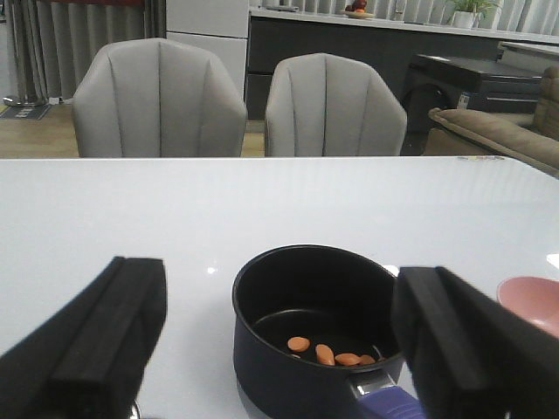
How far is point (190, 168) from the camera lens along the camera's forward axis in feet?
2.759

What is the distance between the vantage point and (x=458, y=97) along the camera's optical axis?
188.1 centimetres

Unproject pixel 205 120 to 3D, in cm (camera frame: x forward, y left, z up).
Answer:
(124.3, 21.6, 20.1)

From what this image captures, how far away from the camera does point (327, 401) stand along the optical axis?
32.8 centimetres

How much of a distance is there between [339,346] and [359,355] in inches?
0.88

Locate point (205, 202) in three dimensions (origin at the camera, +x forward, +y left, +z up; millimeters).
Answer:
(717, 125, -20)

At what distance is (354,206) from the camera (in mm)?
761

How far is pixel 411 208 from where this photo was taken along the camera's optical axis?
2.550 ft

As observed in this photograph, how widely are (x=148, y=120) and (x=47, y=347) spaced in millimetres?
1225

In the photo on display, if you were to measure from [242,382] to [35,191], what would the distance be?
50.3 cm

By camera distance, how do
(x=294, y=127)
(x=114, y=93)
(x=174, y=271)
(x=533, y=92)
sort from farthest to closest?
(x=533, y=92)
(x=294, y=127)
(x=114, y=93)
(x=174, y=271)

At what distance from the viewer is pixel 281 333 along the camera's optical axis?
454 millimetres

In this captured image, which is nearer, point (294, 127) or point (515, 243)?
point (515, 243)

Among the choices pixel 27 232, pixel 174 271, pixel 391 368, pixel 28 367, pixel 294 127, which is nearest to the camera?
pixel 28 367

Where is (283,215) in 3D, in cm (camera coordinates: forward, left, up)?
(70.5, -0.5, -4.1)

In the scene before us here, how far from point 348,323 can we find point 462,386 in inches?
16.11

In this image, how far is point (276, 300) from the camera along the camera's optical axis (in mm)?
471

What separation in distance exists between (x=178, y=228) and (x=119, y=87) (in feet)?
2.258

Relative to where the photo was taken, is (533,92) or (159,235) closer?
(159,235)

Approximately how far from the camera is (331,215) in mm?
722

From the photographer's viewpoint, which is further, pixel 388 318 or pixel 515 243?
pixel 515 243

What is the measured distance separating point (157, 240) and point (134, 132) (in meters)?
0.700

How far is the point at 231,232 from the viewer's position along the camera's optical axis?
0.637 m
